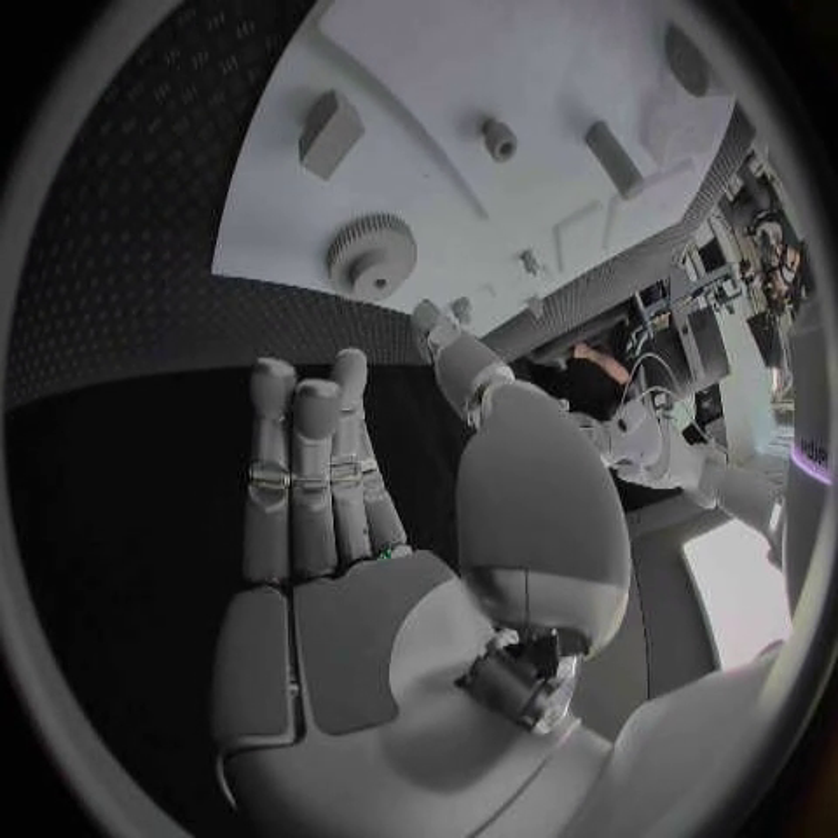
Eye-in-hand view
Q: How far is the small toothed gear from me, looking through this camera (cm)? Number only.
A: 12.6
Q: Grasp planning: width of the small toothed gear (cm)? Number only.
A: 5.4
